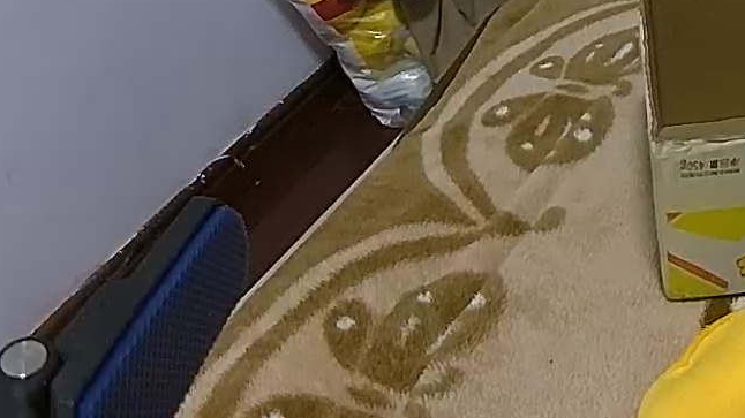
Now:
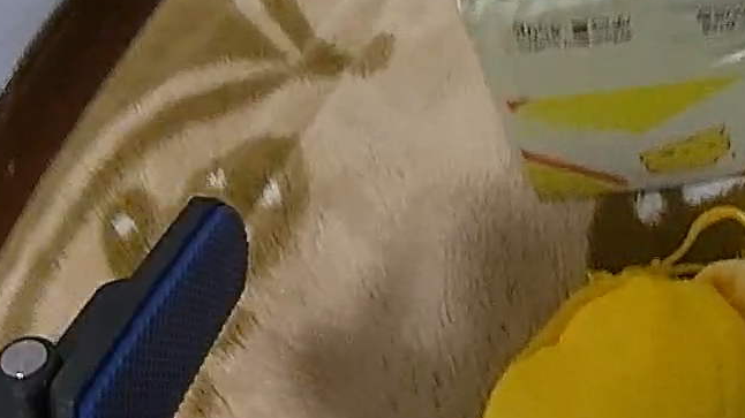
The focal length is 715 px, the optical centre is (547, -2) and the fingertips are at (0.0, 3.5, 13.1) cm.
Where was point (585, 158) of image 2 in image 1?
[705, 261]
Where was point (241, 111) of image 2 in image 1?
[442, 255]
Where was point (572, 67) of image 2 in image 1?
[706, 190]
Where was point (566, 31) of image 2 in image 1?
[707, 166]
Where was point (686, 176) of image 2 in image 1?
out of view
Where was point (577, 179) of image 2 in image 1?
[697, 280]
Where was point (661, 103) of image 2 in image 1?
out of view
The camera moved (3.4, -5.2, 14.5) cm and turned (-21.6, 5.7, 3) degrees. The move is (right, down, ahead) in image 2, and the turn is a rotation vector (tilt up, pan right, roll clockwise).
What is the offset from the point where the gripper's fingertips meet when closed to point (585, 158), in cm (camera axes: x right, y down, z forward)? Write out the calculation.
In image 1: (705, 261)
Lens distortion: too large to triangulate
Estimated depth ≈ 20.8 cm
Right of the camera = (x − centre x) × depth ÷ focal length = (585 − 547) × 20.8 ÷ 715 = 1.1 cm
Down from the camera = (y − centre y) × depth ÷ focal length = (158 − (-2)) × 20.8 ÷ 715 = 4.7 cm
From the fingertips = (right, down, depth) − fingertips = (1.1, 4.7, 20.8) − (0.0, 3.5, 13.1) = (1.1, 1.2, 7.7) cm
Would the fingertips close on that exact spot? no
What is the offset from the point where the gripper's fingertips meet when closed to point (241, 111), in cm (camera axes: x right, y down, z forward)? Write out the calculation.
In image 1: (442, 255)
Lens distortion: too large to triangulate
Estimated depth ≈ 29.6 cm
Right of the camera ≈ -13.7 cm
Down from the camera ≈ 5.0 cm
From the fingertips = (right, down, depth) − fingertips = (-13.7, 5.0, 29.6) − (0.0, 3.5, 13.1) = (-13.7, 1.5, 16.5) cm
Would the fingertips close on that exact spot? no
